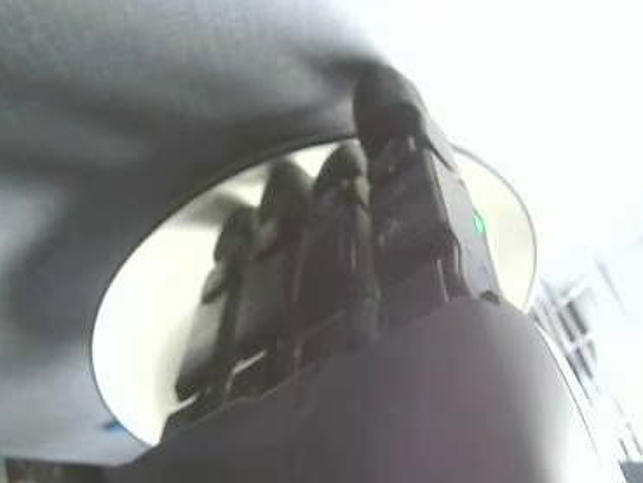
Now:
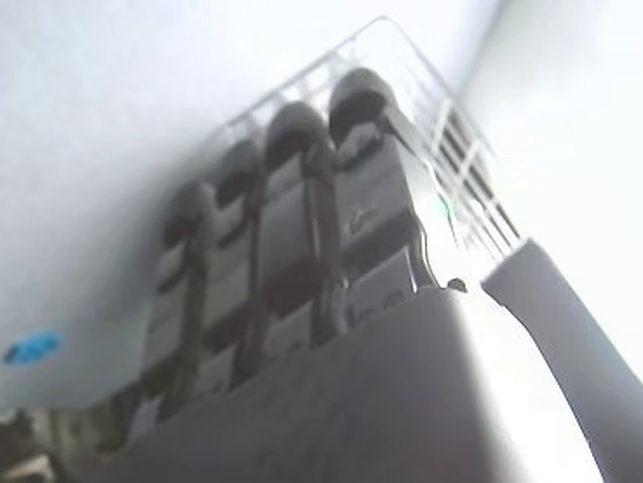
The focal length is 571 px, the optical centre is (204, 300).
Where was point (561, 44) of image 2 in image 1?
out of view
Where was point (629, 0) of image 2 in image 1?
out of view
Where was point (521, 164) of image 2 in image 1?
out of view
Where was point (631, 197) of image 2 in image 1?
out of view
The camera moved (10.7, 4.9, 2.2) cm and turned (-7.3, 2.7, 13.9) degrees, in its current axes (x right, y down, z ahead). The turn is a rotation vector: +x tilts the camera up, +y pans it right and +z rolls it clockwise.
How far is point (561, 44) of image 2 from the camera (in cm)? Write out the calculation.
In image 1: out of view, so can't triangulate
Depth by eye ≈ 40.0 cm
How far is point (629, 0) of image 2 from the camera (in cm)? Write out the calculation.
In image 1: out of view, so can't triangulate
Depth by eye ≈ 33.7 cm
